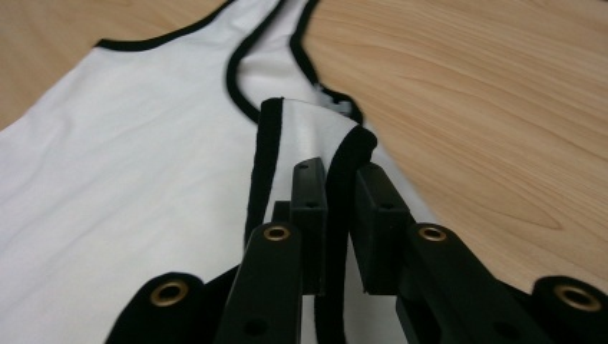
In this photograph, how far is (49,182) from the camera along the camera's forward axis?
0.175 meters

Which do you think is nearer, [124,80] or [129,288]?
[129,288]

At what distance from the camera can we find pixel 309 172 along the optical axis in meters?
0.095

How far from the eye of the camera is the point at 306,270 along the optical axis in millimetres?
76

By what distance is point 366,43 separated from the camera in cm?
21.6

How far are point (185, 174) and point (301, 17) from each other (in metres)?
0.151

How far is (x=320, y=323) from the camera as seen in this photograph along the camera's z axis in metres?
0.087

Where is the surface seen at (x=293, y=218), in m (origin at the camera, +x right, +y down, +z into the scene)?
(-0.002, 0.011, 0.075)

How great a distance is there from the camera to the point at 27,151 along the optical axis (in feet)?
0.619

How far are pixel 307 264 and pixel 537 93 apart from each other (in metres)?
0.182

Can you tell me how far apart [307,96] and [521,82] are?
12.7cm

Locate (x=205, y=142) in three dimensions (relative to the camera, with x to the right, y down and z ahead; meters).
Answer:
(-0.056, -0.017, 0.179)

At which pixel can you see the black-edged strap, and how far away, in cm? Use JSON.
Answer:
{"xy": [309, 135], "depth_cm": 11.6}

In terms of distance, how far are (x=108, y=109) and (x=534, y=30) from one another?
0.287 m

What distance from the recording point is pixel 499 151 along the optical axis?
160mm

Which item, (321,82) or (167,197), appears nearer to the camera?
(167,197)

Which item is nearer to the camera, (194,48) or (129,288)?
(129,288)

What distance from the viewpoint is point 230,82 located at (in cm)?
19.8
